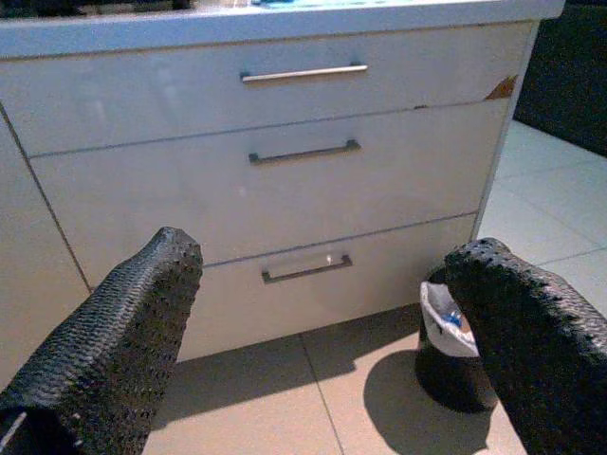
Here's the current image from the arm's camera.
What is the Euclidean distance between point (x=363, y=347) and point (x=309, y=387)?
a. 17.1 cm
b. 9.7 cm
a

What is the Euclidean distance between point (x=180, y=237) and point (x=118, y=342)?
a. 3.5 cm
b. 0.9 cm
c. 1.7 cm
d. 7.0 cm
a

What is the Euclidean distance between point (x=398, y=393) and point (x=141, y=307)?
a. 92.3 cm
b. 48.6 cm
a

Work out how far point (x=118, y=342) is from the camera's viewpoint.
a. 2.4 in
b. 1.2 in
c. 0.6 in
a

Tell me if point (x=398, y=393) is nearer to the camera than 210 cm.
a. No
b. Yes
b

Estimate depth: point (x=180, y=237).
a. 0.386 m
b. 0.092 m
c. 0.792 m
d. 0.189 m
b

